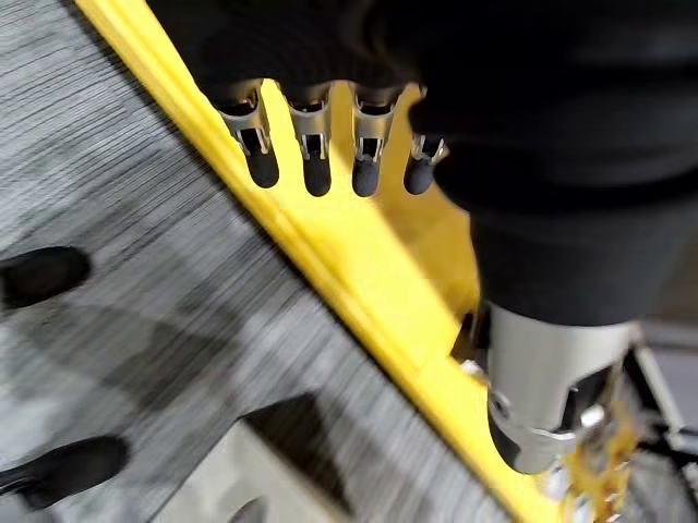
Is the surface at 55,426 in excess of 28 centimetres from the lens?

Yes

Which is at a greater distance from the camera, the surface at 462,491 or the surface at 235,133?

Of the pair the surface at 462,491 and the surface at 235,133, the one farther out is the surface at 462,491.

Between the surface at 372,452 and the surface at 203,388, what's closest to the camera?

In the depth comparison of the surface at 372,452 and the surface at 203,388, the closer one is the surface at 203,388.

